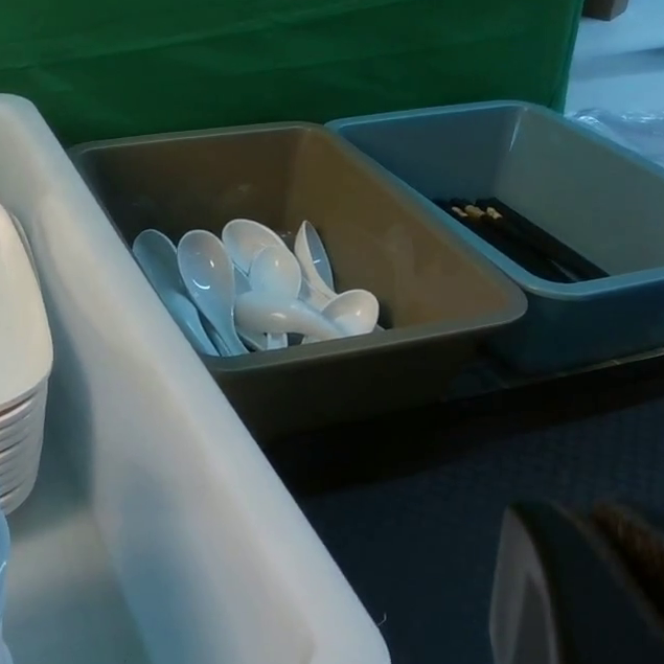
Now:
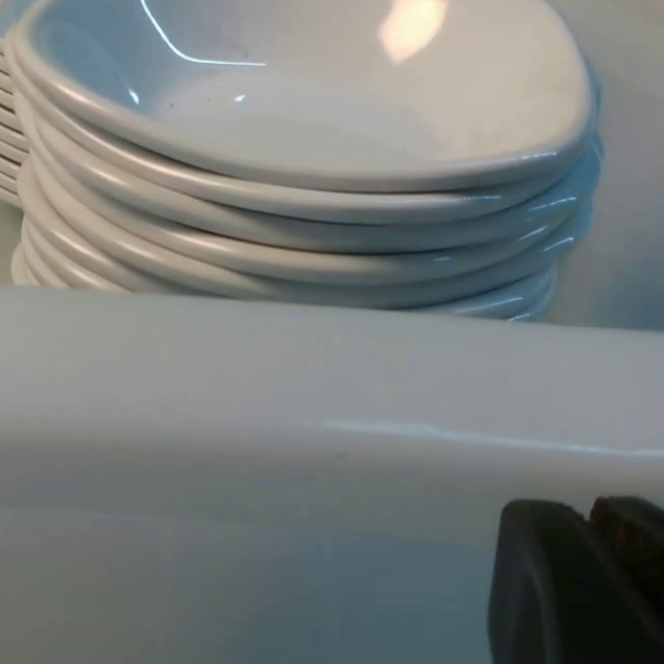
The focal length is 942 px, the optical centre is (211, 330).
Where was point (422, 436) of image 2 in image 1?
out of view
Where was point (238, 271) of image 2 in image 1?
out of view
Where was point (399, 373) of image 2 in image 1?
out of view
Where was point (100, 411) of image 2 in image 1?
out of view
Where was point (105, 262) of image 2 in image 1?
out of view
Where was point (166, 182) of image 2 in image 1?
out of view
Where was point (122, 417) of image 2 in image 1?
out of view
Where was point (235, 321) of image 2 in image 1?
out of view
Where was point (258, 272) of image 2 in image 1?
out of view
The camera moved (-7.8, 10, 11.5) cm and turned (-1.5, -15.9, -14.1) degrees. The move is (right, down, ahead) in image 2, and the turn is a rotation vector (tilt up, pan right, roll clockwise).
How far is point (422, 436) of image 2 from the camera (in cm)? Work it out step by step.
Same point in image 1: out of view, so can't triangulate
Estimated depth: about 13.0 cm
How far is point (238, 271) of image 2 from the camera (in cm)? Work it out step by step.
Same point in image 1: out of view, so can't triangulate
Estimated depth: about 17.9 cm
